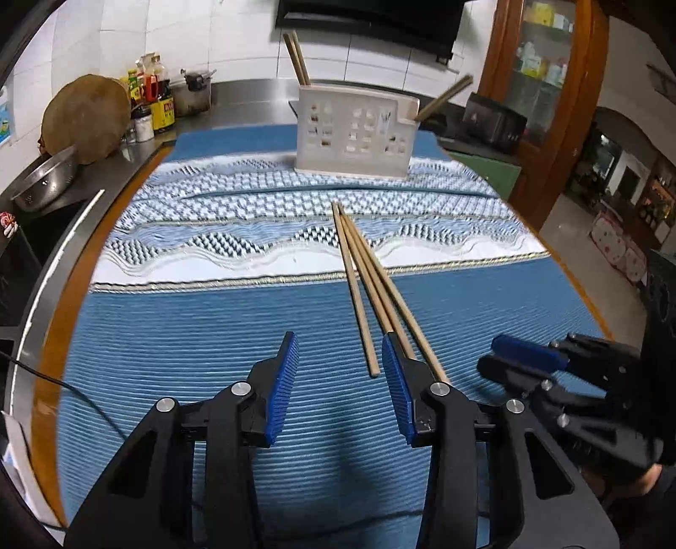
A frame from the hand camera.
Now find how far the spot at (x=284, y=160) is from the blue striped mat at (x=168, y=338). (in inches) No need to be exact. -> about 14 inches
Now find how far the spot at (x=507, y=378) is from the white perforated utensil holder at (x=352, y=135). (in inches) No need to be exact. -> about 15 inches
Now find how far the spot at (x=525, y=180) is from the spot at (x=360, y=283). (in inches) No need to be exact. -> about 53 inches
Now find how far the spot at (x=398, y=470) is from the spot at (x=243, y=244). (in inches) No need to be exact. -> about 10 inches
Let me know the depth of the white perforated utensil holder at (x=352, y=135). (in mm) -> about 359 millimeters
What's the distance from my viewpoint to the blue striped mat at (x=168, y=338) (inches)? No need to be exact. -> about 7 inches
